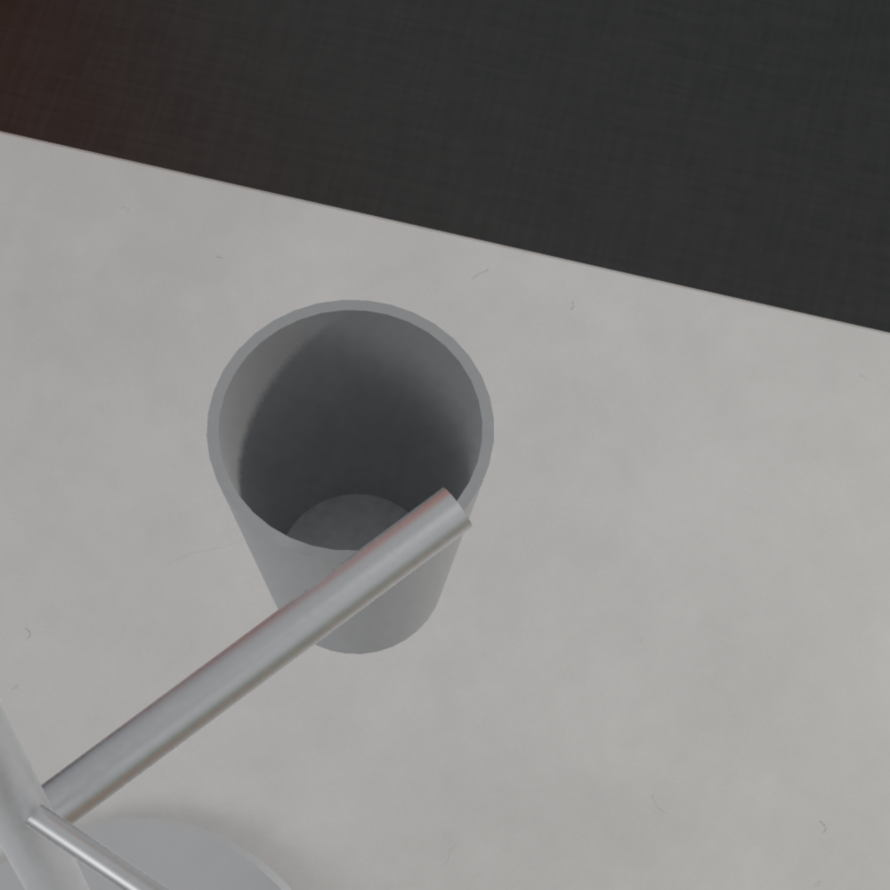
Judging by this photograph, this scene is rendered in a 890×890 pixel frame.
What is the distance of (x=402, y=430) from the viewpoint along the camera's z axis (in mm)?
693

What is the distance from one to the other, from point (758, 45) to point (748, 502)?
2.932 feet

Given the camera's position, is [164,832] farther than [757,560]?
No

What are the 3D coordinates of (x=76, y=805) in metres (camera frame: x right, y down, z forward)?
(-0.088, 0.086, 0.595)

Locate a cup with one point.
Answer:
[348, 449]

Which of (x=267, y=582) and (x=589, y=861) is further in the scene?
(x=589, y=861)

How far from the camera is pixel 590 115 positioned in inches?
67.84

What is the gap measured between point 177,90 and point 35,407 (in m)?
0.83

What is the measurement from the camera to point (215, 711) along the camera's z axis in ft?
1.97

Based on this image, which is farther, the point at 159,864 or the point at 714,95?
the point at 714,95

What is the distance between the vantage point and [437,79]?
5.684 ft

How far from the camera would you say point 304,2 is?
175.6 centimetres

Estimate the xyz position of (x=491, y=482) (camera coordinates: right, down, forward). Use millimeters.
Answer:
(17, 14, 915)

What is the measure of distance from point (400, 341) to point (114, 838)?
0.27m

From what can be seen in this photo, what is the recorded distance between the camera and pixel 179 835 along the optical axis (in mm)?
845

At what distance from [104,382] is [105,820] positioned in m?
0.17

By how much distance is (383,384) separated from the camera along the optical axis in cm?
67.7

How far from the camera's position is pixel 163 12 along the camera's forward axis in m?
1.75
